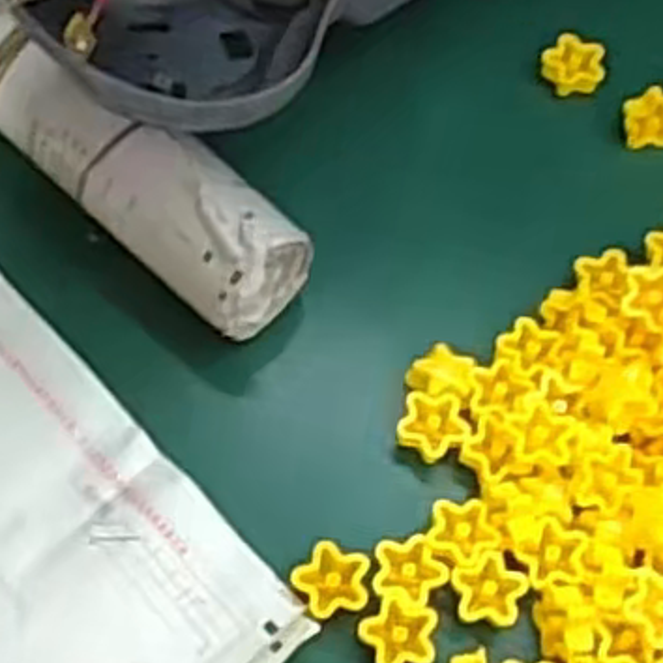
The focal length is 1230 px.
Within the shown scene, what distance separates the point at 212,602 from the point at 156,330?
0.11 m

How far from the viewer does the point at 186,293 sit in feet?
1.49

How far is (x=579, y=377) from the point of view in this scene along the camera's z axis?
1.519 ft

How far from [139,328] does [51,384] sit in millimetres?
41

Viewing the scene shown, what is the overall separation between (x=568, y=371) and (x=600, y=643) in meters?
0.10

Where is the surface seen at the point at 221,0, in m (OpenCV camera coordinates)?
(-0.042, -0.128, 0.494)

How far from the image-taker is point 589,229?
52.2 cm

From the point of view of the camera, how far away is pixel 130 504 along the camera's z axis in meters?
0.44

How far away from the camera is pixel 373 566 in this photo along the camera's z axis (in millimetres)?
428

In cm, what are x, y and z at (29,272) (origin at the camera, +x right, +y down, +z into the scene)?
(-11.8, -2.2, 48.9)

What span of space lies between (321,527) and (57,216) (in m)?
0.17

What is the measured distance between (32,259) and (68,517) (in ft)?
0.37

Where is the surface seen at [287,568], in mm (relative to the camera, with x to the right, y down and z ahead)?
(-16, 84, 430)

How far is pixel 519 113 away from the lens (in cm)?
54.8

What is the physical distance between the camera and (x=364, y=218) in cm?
51.1

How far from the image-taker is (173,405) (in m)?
0.46

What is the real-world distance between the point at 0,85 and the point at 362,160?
0.482 feet

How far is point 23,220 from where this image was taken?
1.642 feet
